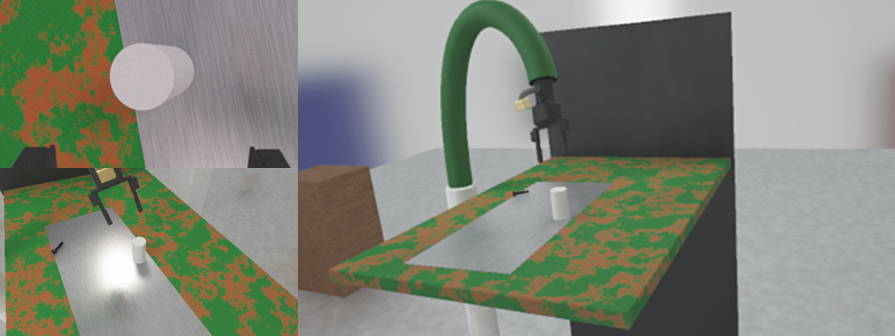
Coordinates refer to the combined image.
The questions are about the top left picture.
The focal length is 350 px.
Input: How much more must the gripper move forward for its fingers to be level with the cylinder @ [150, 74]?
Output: 72 millimetres
